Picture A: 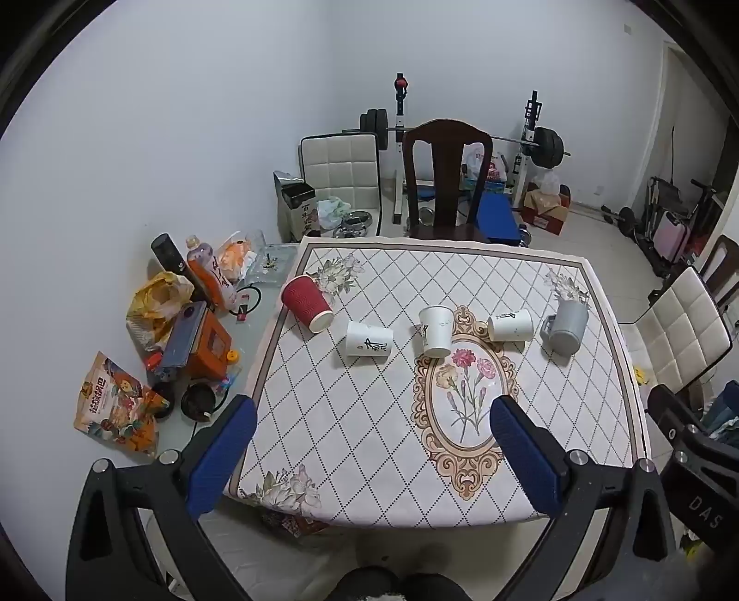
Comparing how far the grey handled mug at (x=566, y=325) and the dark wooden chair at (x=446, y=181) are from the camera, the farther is the dark wooden chair.
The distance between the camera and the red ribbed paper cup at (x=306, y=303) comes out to 59 centimetres.
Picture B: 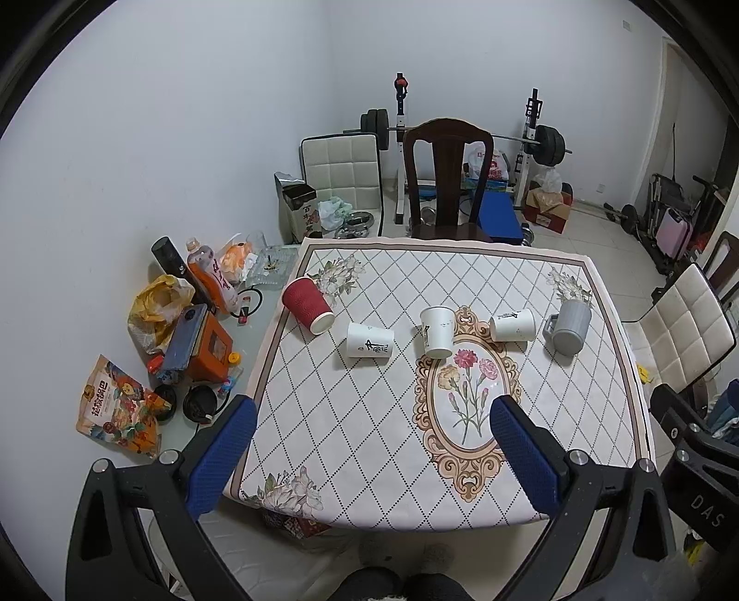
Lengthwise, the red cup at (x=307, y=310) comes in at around 13 centimetres.
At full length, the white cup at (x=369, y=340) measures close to 9 centimetres.
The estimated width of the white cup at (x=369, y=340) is 6 centimetres.
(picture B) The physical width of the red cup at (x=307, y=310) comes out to 8 centimetres.
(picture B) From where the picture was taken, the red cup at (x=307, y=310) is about 58 centimetres away.
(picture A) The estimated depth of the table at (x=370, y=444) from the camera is 47 centimetres.
